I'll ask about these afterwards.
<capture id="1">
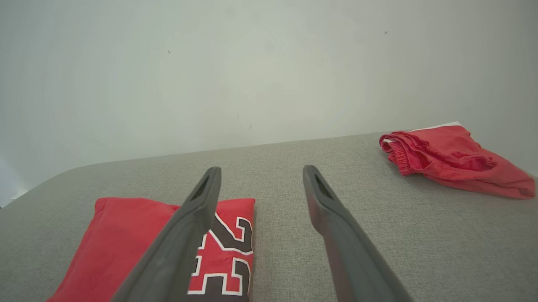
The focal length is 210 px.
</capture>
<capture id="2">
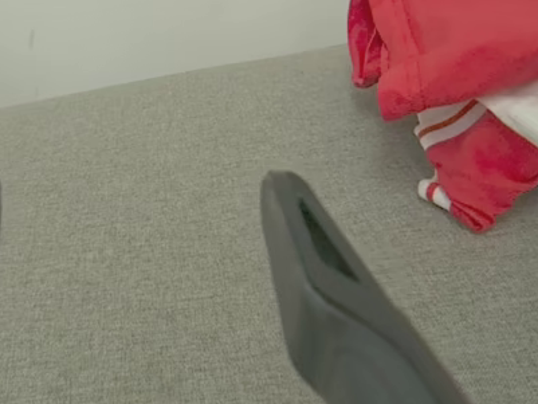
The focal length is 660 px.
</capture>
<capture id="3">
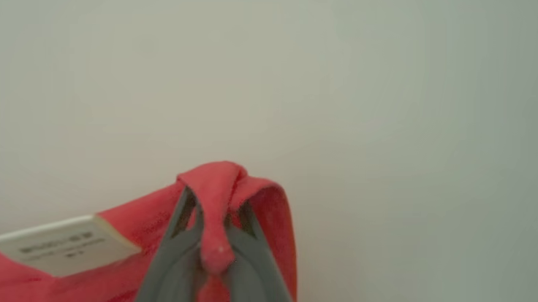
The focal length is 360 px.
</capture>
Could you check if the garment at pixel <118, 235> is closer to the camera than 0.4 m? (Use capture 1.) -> yes
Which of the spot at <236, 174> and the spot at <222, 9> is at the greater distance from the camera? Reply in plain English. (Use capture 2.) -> The spot at <222, 9>, I'd say.
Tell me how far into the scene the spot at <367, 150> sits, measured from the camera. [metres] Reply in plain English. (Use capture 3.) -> It's about 0.248 m away.
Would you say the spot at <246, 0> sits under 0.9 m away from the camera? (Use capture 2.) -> yes
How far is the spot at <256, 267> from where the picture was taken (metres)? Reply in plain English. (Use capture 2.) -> Depth: 0.285 m.
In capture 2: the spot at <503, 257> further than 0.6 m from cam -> no
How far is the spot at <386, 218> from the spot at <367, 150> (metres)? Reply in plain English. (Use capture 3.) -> It comes to 0.054 m.
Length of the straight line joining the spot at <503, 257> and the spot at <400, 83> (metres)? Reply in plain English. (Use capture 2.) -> The distance is about 0.082 m.
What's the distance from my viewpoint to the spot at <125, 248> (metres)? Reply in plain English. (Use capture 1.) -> Somewhere near 0.212 m.
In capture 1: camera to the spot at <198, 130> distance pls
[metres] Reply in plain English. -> Maybe 0.685 m.
